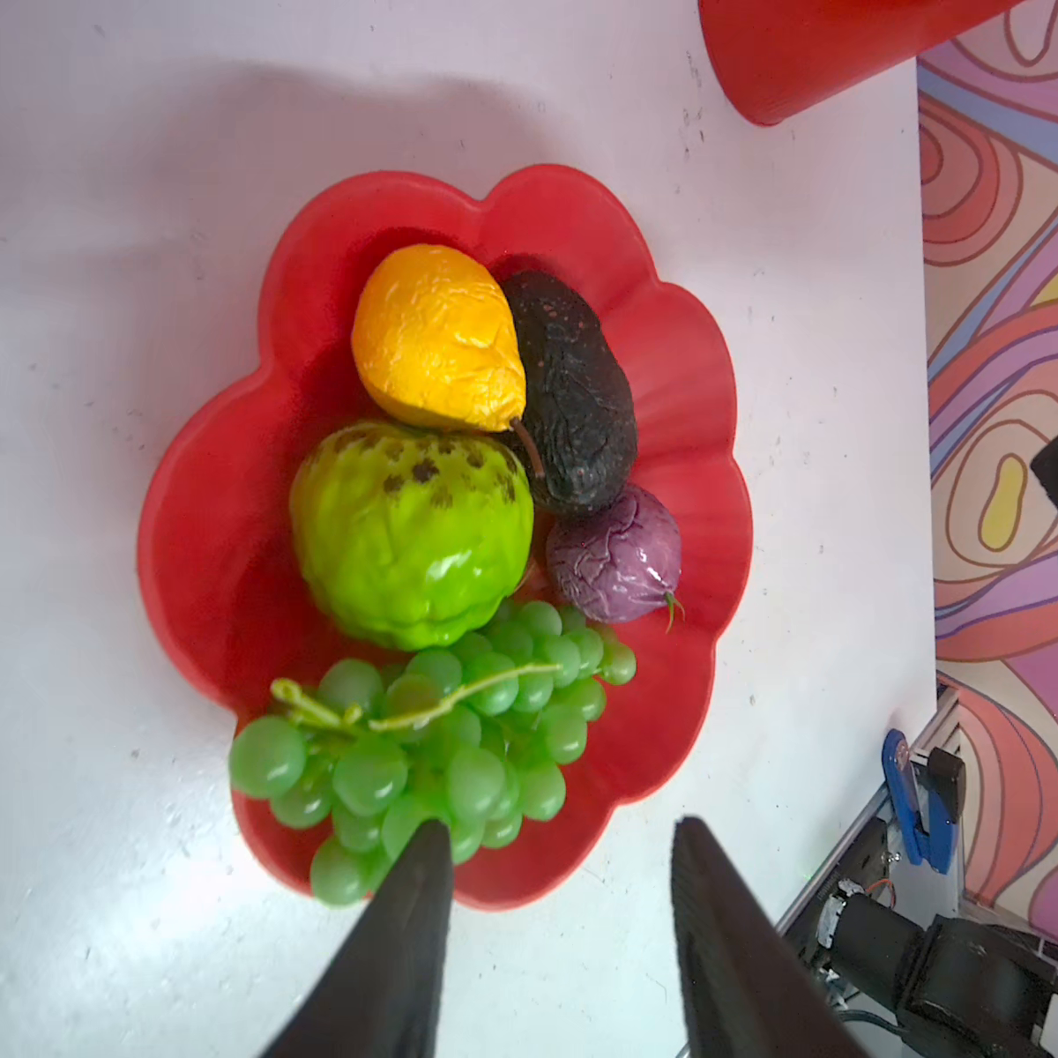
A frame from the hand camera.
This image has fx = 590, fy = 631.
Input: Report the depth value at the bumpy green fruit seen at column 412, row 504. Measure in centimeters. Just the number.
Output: 16.6
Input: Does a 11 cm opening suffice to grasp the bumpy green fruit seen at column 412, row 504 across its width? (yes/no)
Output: Yes
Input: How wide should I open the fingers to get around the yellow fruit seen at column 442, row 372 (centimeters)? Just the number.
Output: 5.0
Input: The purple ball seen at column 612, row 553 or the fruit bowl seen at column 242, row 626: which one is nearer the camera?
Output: fruit bowl
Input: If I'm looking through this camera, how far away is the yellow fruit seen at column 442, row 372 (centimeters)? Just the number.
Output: 18.1
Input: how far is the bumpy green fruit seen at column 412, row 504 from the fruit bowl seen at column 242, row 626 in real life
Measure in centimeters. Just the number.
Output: 6.2
